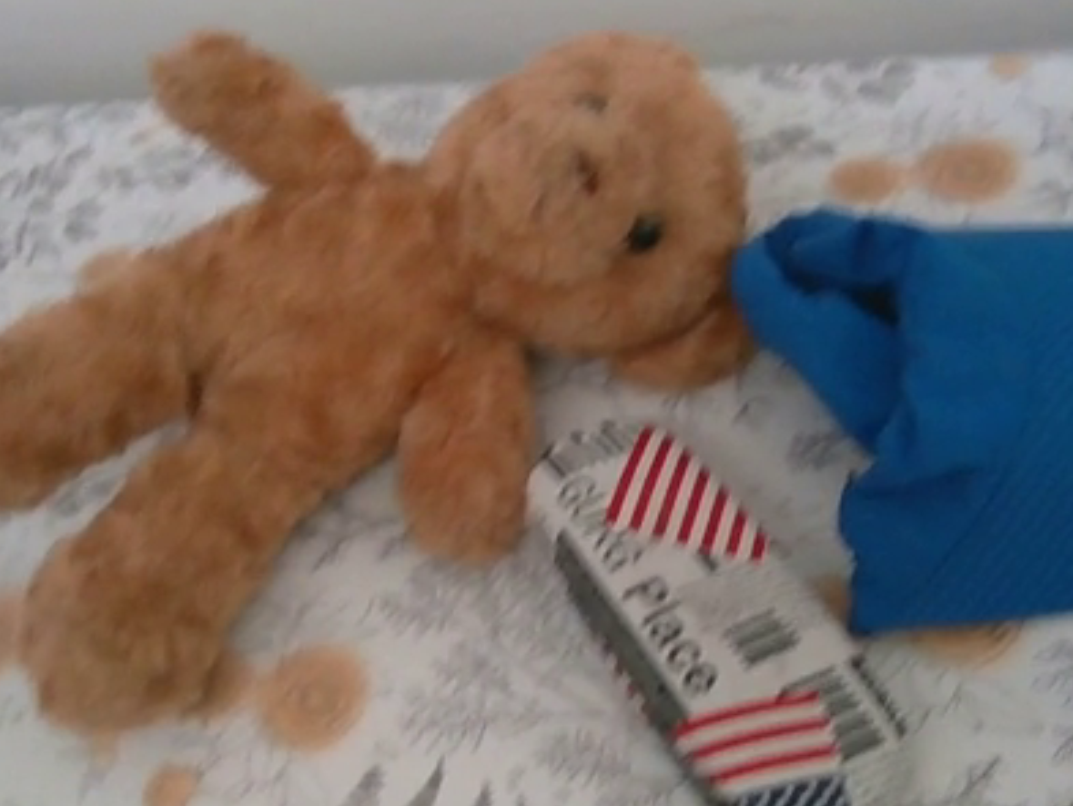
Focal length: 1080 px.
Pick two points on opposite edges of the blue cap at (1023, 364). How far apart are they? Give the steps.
Actual span ≈ 12.9 cm
Edges: (1012, 228), (1044, 612)
Span in the image = √((1044 - 1012)² + (612 - 228)²) = 385 px
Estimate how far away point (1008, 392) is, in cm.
32.5
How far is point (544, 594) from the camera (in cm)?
37.4
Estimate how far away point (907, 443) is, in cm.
32.1
